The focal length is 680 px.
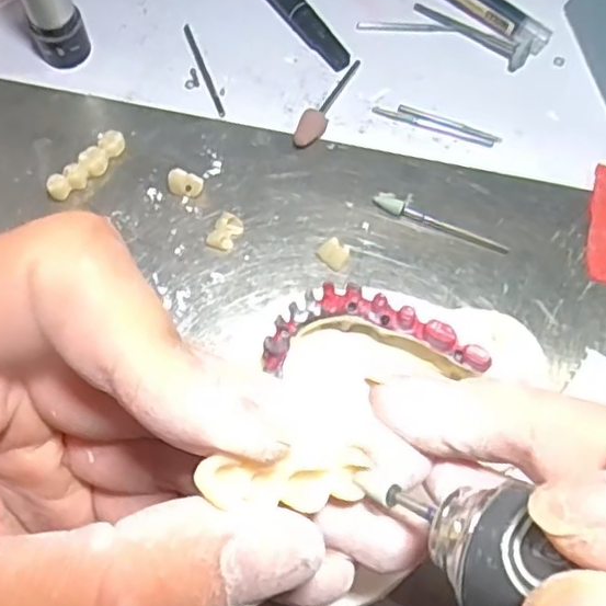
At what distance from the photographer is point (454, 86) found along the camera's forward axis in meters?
0.253

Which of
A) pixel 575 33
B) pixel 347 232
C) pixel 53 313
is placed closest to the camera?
pixel 53 313

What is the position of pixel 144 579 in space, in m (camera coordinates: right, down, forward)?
(-0.023, 0.039, 0.096)

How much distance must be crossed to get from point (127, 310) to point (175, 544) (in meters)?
0.035

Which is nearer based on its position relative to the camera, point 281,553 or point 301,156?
point 281,553

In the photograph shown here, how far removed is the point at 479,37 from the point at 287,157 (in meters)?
0.090

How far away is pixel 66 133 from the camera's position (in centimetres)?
23.9

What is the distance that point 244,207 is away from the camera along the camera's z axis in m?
0.231

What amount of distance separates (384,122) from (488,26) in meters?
0.057

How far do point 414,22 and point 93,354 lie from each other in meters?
0.211

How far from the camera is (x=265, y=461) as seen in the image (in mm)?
104

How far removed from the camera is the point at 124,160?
238 mm

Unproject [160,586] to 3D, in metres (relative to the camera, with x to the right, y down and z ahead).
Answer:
(-0.020, 0.040, 0.097)

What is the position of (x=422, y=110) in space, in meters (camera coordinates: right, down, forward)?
(0.044, -0.071, 0.250)

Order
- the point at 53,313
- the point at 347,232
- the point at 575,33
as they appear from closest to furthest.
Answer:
the point at 53,313 < the point at 347,232 < the point at 575,33

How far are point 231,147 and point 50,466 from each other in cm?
13.9

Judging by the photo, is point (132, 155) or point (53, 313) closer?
point (53, 313)

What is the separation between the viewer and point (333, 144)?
24.2 centimetres

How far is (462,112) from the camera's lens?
25.0 cm

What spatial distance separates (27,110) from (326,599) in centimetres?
20.2

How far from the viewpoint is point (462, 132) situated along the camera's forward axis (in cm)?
24.6

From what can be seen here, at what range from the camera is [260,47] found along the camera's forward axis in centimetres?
25.5
